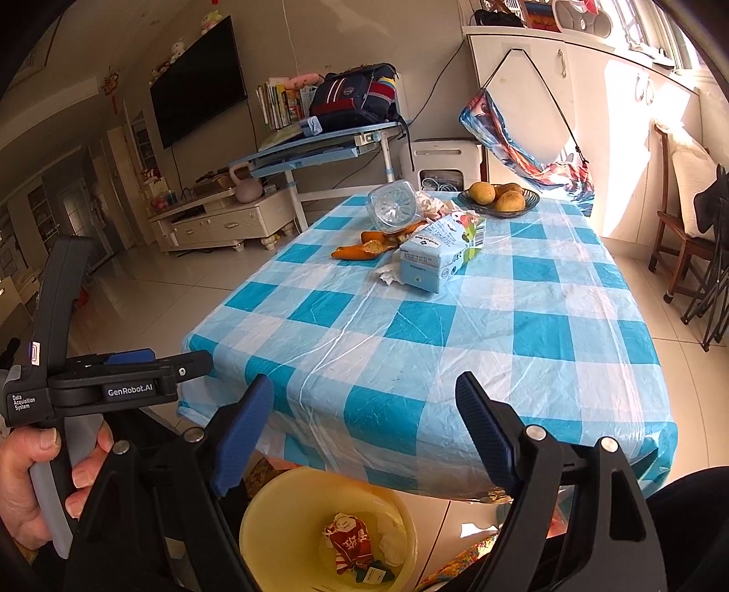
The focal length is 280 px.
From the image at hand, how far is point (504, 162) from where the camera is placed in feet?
2.94

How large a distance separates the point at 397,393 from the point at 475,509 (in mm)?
446

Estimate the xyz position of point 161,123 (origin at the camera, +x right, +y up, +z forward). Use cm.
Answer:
(-181.5, 162.6, 159.3)

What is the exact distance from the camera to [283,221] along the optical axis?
158.4 centimetres

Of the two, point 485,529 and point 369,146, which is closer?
point 485,529

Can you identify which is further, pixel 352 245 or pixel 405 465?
pixel 352 245

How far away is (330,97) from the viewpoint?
855 millimetres

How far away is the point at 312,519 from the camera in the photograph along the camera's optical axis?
376 millimetres

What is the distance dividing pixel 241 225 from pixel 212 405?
4.797ft

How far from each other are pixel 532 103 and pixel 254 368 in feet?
3.99

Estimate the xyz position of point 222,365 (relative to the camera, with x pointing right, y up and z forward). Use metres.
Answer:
(-0.145, -0.062, 0.255)

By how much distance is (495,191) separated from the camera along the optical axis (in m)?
0.44

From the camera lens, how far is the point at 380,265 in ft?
1.12

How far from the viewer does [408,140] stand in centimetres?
102.8

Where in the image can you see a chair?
(684, 237)

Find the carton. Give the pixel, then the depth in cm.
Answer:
(438,260), 24.0 cm

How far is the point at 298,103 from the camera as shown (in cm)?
119.1

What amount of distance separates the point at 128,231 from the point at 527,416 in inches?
195.47

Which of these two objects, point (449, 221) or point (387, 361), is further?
point (449, 221)
